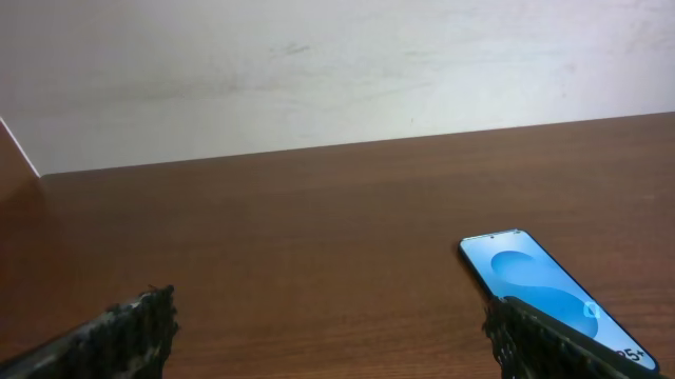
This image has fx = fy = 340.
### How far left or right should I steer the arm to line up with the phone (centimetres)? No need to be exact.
17 centimetres right.

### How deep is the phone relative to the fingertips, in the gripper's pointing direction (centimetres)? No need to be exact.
18 centimetres.

